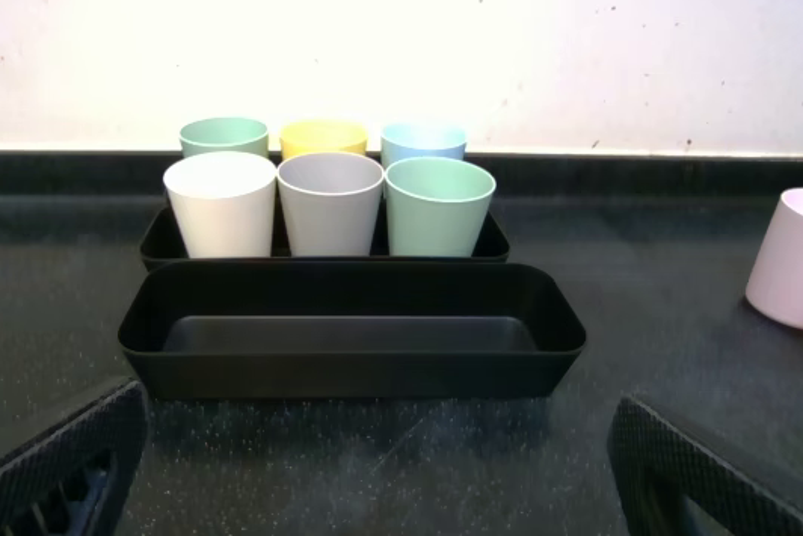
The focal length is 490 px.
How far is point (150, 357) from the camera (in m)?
0.261
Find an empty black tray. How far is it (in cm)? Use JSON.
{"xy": [350, 338], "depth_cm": 34.0}
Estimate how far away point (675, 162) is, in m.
0.557
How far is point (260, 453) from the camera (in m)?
0.261
